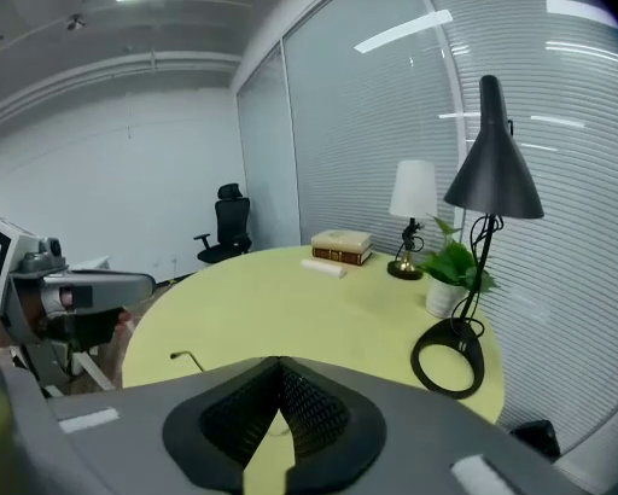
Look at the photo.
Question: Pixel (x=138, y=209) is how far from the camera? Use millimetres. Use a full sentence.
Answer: Pixel (x=138, y=209) is at a depth of 1629 millimetres.

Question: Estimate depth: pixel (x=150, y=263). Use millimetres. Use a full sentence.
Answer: The range from the camera to pixel (x=150, y=263) is 1832 millimetres.

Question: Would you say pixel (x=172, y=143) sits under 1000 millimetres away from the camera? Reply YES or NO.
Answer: NO.

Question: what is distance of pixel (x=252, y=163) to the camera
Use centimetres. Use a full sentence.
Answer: Pixel (x=252, y=163) sits 200.2 centimetres from the camera.

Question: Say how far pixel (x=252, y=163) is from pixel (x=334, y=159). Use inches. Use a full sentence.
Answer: Pixel (x=334, y=159) lies at a distance from pixel (x=252, y=163) of about 51.2 inches.

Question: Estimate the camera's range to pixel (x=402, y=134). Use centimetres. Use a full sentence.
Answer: In this image, the depth of pixel (x=402, y=134) is roughly 75.0 centimetres.

